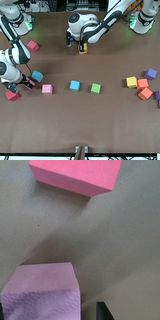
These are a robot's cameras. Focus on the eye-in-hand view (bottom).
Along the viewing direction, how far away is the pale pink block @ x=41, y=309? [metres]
About 0.117m.
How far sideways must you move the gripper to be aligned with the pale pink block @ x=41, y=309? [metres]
Left by 0.004m.
